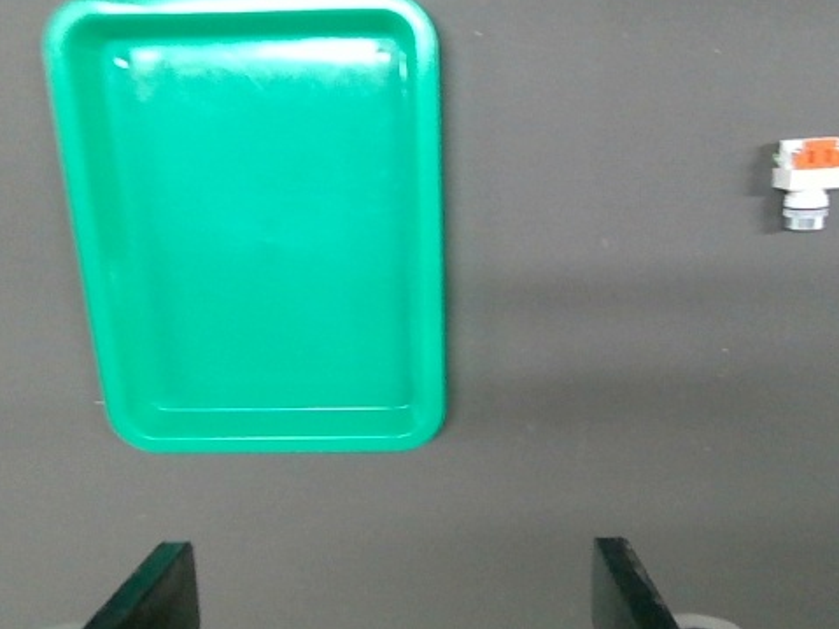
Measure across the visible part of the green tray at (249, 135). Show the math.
True size ≈ 26.5 cm
Opposite edges: (74, 226), (440, 218)
Apparent size = √((440 - 74)² + (226 - 218)²) = 366 px
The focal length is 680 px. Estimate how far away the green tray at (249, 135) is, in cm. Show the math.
Depth = focal length × true size / apparent size = 680 × 26.5 / 366 = 49.2 cm
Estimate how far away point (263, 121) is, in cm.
49.0
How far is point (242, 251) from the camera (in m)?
0.518
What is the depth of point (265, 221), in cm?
51.1
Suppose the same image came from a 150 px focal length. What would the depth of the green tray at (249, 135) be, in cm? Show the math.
Depth = focal length × true size / apparent size = 150 × 26.5 / 366 = 10.9 cm
